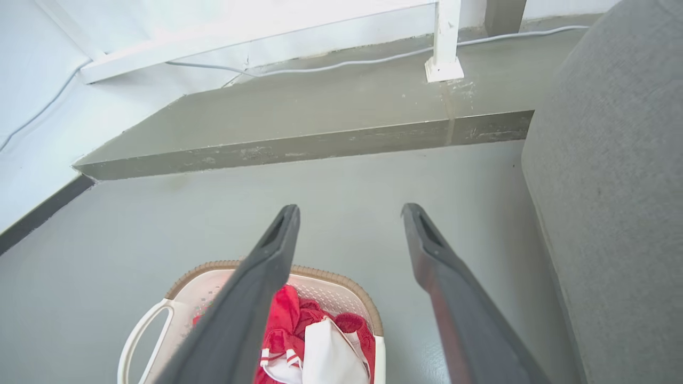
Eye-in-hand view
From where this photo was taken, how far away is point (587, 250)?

8.6 in

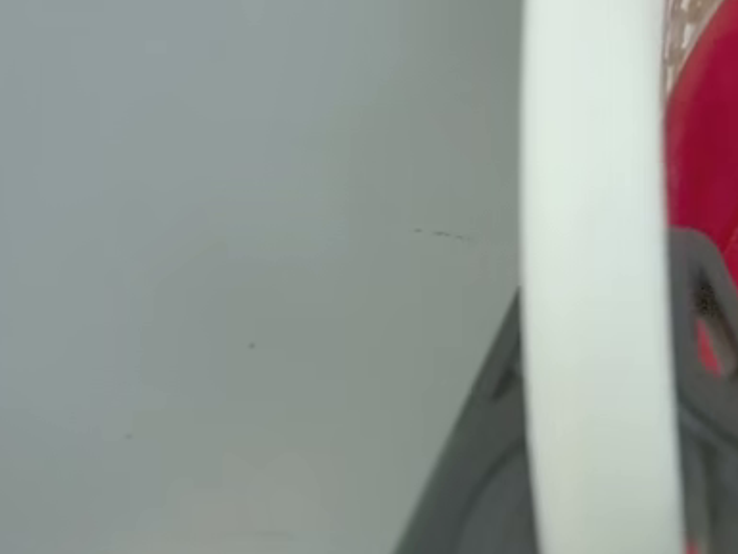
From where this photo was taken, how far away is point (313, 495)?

10.4 in

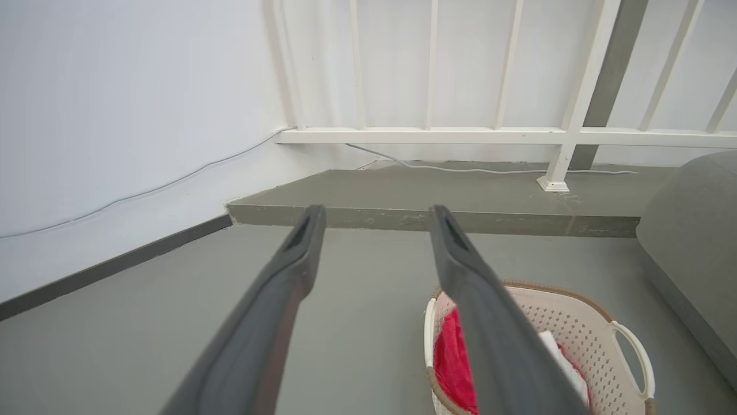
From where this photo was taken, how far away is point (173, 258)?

30.8 in

